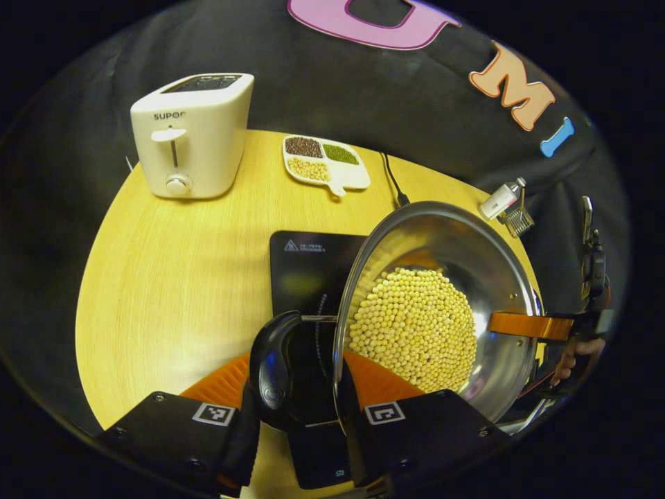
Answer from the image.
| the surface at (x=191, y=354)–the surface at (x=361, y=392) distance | 0.173 m |
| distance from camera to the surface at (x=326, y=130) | 0.395 m |
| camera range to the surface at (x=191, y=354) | 0.160 m |
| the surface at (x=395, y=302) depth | 0.195 m |
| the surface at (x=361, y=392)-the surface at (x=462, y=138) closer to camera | the surface at (x=361, y=392) |
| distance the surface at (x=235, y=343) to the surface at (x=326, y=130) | 0.446 m |
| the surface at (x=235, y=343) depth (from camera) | 0.183 m |
